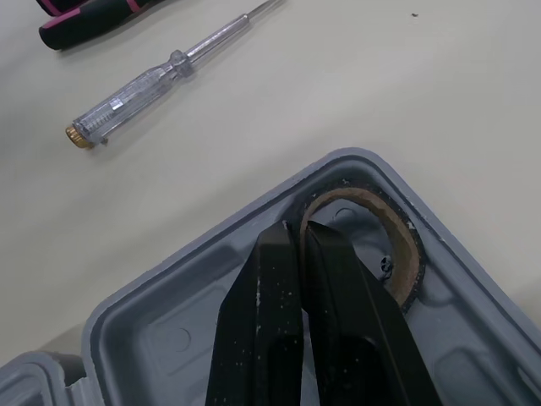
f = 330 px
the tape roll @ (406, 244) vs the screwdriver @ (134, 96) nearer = the tape roll
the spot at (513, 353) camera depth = 9 centimetres
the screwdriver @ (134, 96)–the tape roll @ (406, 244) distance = 14 centimetres
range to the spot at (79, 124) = 16 centimetres
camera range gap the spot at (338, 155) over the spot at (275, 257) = 4 centimetres
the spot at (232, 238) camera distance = 11 centimetres
